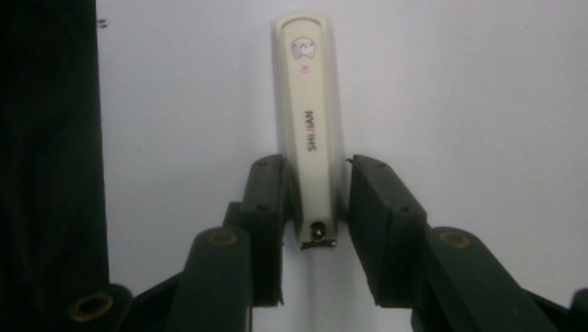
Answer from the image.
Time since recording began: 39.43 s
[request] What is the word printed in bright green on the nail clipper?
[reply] It says SHIJIAN, but it isn't bright green; it's mostly dark lettering.
[request] Say the depth of pixel (302, 176).
[reply] 8.8 centimetres.
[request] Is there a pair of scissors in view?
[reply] No, there isn't.
[request] Give an estimate of the distance between pixel (88, 166) and the cream nail clipper located at (307, 104).
[reply] 13.4 centimetres.
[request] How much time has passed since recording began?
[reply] 39.43 s
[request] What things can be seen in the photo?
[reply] A nail clipper, dark gripper fingers, a pale flat surface and a black area along the left side.
[request] Looking at this photo, what's the depth of the cream nail clipper located at (307, 104)?
[reply] 8.9 centimetres.
[request] Checking: how far is pixel (53, 74) from my camera right now?
[reply] 17.2 centimetres.
